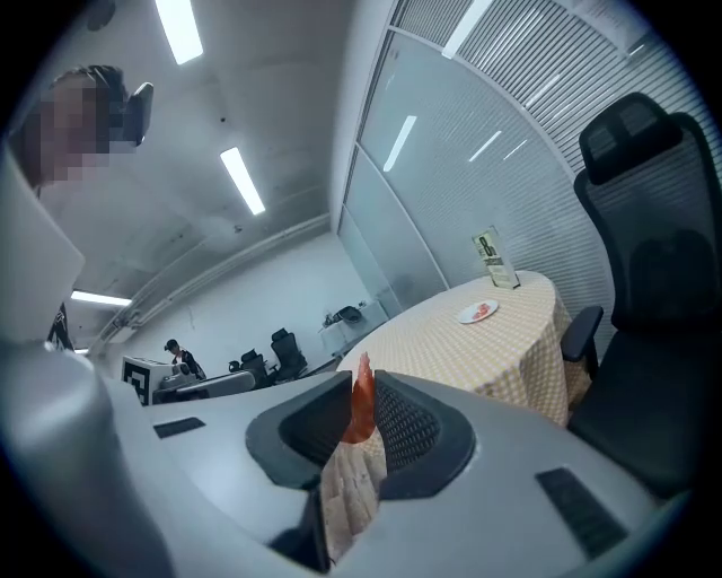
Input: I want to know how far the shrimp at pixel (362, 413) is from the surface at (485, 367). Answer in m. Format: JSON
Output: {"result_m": 0.34}
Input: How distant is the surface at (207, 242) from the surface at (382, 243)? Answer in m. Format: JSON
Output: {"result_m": 3.25}
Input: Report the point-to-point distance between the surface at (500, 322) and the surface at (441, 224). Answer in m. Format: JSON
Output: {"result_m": 0.95}
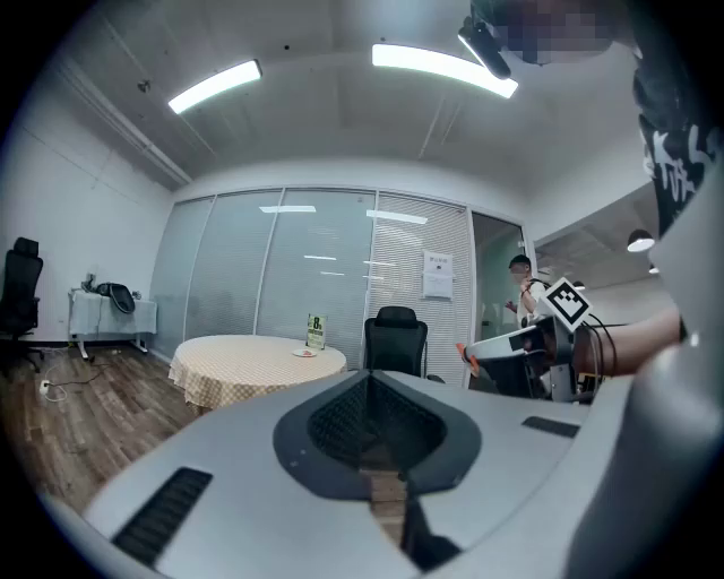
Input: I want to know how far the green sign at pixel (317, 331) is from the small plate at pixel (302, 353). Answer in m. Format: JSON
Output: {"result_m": 0.25}
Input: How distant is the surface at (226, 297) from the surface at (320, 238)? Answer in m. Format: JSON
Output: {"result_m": 1.23}
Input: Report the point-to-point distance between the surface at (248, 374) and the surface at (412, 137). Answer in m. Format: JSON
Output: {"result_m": 3.06}
